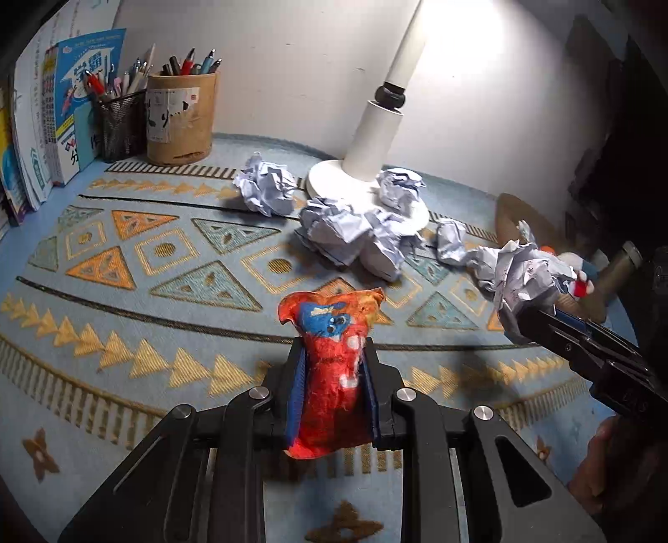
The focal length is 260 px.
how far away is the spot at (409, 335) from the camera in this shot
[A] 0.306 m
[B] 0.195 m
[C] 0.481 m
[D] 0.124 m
[B]
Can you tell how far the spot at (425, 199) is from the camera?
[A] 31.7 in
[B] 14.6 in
[B]
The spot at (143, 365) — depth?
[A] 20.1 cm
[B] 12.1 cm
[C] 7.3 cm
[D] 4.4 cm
[B]
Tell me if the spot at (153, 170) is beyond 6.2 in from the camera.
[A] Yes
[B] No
[A]
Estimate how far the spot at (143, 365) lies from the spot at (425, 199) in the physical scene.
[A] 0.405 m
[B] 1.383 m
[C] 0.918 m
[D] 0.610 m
[A]
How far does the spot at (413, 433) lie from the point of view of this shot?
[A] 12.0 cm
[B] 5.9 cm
[B]
